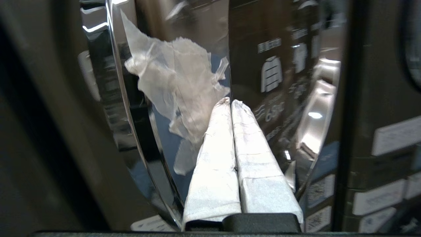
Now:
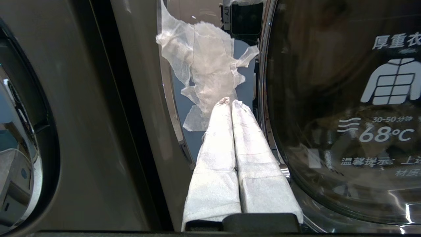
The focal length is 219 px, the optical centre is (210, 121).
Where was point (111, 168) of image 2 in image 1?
[37, 173]
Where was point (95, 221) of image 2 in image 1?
[29, 225]
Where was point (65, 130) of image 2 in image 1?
out of view
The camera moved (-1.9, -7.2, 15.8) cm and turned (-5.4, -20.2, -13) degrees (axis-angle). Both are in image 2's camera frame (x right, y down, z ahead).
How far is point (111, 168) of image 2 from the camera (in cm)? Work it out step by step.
In image 1: (37, 173)
Lens distortion: small
With the camera's turn undone = (37, 173) rotated by (5.4, 20.2, 13) degrees = (135, 120)
Parallax in y = 120 - 168 = -48 px
Pixels from centre = 120 - 121 = -1 px
Depth = (focal length · move down - pixels from centre · move ahead) / parallax = (219 · (-7.2) - (-1) · 15.8) / (-48) = (-1576.8 - (-15.8)) / (-48) = -1561 / (-48) = 32.5 cm
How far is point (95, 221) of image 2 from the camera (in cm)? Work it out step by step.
In image 1: (29, 225)
Lens distortion: small
With the camera's turn undone = (29, 225) rotated by (5.4, 20.2, 13) degrees = (124, 158)
Parallax in y = 158 - 221 = -63 px
Pixels from centre = 158 - 121 = 37 px
Depth = (focal length · move down - pixels from centre · move ahead) / parallax = (219 · (-7.2) - 37 · 15.8) / (-63) = (-1576.8 - 584.6) / (-63) = -2161.4 / (-63) = 34.3 cm
